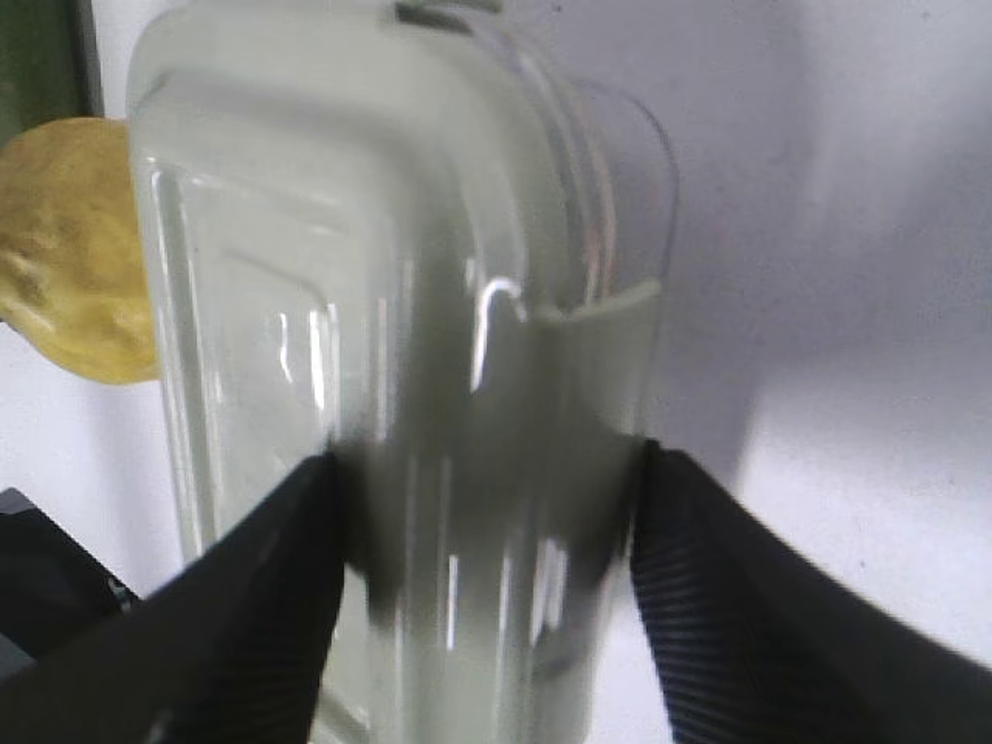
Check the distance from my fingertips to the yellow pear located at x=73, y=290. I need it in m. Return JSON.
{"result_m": 0.133}
